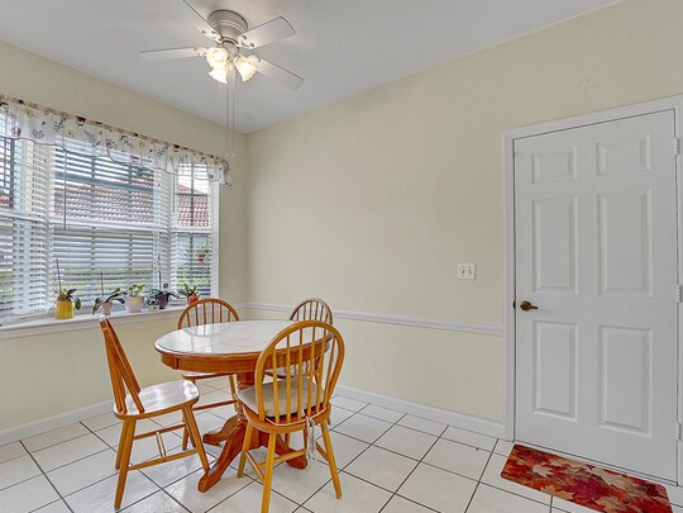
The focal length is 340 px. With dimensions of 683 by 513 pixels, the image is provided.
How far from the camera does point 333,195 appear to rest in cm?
321

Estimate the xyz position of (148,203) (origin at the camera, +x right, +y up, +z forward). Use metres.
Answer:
(-1.80, 0.49, 3.24)

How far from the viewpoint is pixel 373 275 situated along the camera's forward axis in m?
2.93

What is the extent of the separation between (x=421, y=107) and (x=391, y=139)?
13.1 inches

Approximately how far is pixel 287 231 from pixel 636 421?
119 inches

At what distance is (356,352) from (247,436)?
139cm

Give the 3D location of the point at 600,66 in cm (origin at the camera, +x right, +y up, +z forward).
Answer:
(154, 112, 204)

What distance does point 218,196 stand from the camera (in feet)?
12.1

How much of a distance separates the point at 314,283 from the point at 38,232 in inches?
85.0

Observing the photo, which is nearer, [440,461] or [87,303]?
[440,461]

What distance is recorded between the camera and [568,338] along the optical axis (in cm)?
212

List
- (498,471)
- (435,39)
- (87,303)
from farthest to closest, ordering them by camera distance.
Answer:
1. (87,303)
2. (435,39)
3. (498,471)

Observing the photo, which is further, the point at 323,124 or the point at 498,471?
the point at 323,124

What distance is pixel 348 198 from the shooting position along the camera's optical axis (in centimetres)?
311

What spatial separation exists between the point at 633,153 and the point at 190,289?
3565 mm

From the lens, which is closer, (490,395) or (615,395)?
(615,395)

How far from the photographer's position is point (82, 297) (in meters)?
2.80

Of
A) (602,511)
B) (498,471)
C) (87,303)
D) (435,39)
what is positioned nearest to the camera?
(602,511)

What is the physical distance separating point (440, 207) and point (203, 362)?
190 cm

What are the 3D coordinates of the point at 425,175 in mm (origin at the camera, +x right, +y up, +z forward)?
(650, 624, 2657)

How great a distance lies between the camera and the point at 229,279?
377 cm

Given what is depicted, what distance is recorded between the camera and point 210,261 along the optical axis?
3.67 metres

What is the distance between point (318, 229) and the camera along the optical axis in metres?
3.32
